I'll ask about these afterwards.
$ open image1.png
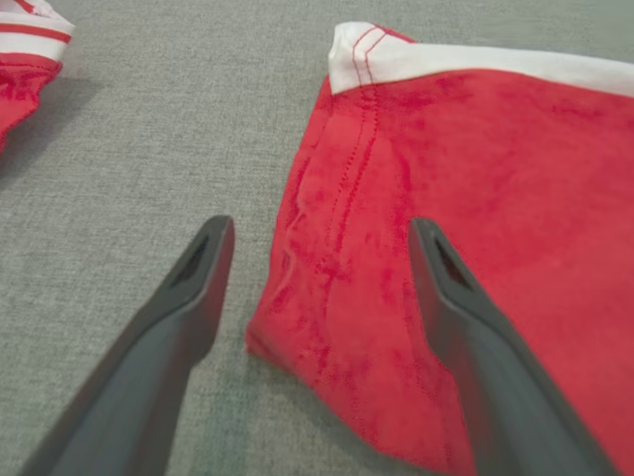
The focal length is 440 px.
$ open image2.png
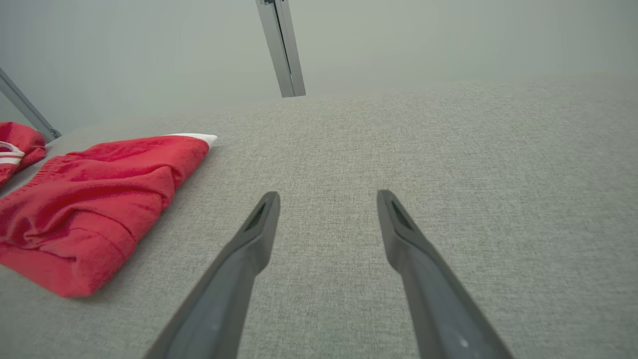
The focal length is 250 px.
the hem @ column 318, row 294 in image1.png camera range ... 0.128 meters
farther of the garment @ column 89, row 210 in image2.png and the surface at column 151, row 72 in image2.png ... the surface at column 151, row 72 in image2.png
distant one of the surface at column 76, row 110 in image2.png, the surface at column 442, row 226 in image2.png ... the surface at column 76, row 110 in image2.png
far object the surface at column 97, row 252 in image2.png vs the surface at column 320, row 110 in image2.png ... the surface at column 320, row 110 in image2.png
